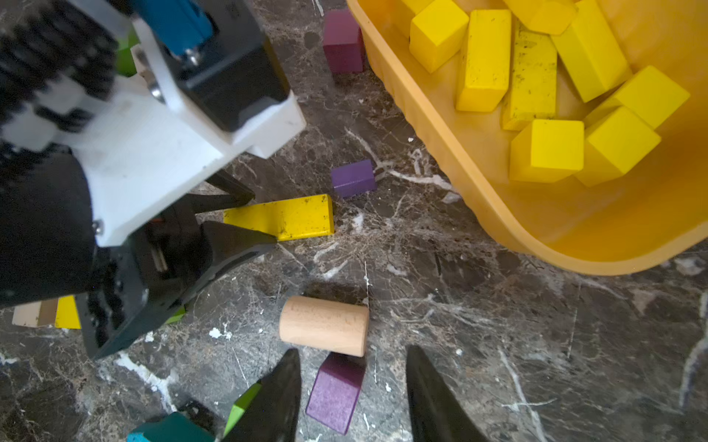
Prompt: How far is point 483,371 away from point 315,268 in cm?
Response: About 14.0 cm.

Prompt: In this picture, how far from the camera is point 79,405 in cm?
Response: Roughly 21.8 cm from the viewpoint.

Prompt: Point 483,371 is how far from the camera in cm?
Response: 17.4 cm or so.

Prompt: I'd like the distance from the camera to point 247,207. [cm]
Response: Roughly 20.3 cm.

Prompt: From the camera, how far is point 315,268 in cm?
Response: About 20.3 cm.

Prompt: Distance, point 627,323 to point 340,279 in cm?
Response: Just about 19.7 cm.

